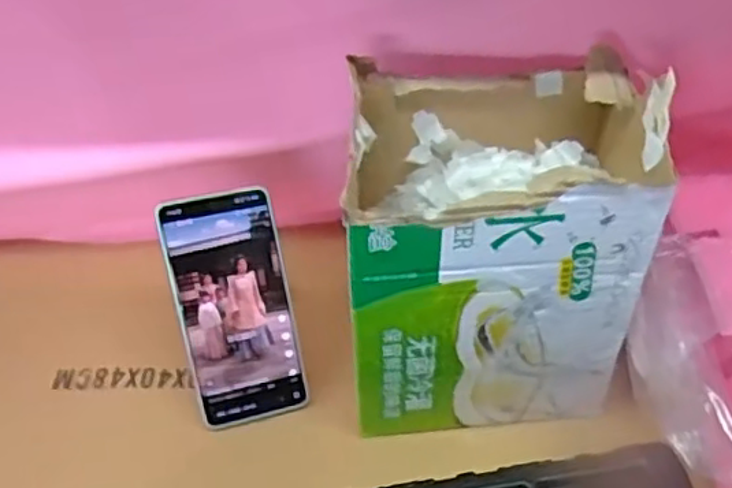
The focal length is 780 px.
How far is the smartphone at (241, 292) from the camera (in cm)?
54.9
